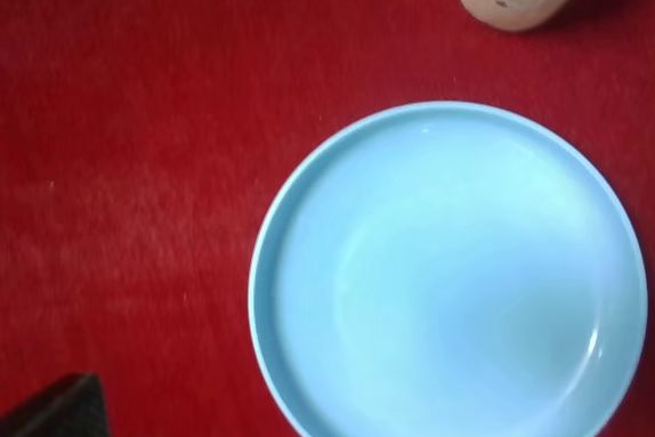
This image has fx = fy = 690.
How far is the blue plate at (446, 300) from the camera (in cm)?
36.5
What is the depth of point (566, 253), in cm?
39.5
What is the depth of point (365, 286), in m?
0.397
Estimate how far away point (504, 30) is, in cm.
38.4
